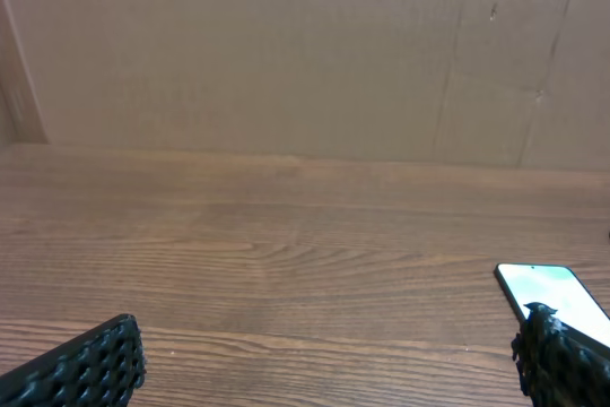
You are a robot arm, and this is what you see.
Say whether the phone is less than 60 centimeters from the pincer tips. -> yes
